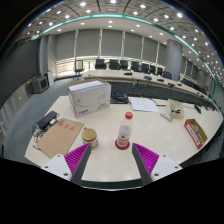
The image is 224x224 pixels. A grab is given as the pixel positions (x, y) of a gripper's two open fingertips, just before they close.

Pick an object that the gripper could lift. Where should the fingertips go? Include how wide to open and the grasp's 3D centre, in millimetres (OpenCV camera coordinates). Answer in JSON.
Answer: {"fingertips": [[121, 117], [133, 122]], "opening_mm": 58, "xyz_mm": [64, 37, 369]}

